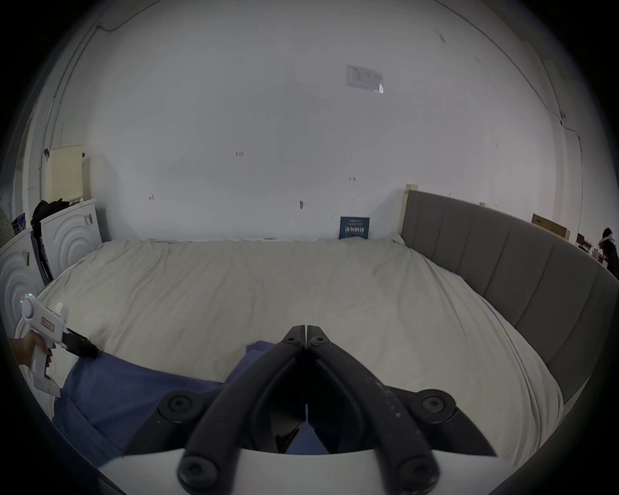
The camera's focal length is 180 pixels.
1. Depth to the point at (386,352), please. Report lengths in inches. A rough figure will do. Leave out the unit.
12
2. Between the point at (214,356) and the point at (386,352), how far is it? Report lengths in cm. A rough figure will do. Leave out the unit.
34
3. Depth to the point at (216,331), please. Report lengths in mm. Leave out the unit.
346
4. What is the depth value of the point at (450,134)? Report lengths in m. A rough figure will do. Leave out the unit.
0.84
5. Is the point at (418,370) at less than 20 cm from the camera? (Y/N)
N
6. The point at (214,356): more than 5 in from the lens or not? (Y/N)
Y
